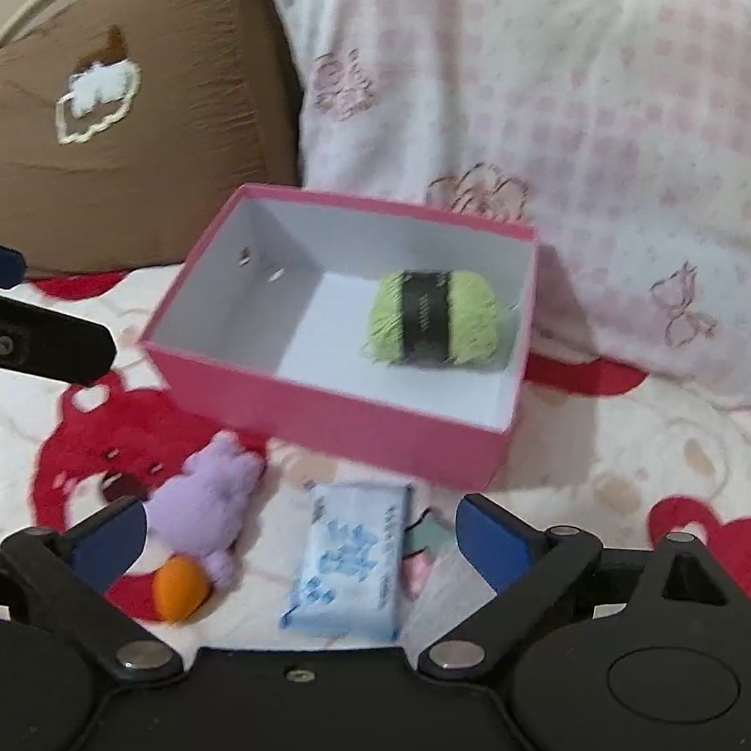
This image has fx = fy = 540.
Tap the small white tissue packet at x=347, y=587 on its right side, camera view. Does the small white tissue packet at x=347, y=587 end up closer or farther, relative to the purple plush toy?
closer
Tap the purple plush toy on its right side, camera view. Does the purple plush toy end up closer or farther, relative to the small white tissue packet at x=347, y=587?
farther
